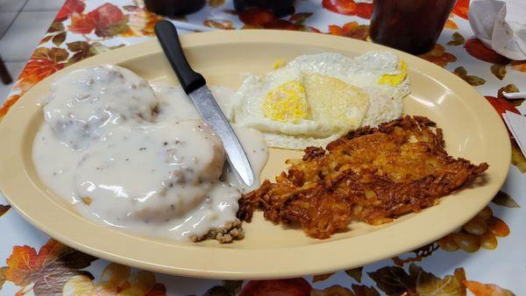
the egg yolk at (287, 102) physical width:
0.033 m
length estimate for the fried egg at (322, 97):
0.140 m
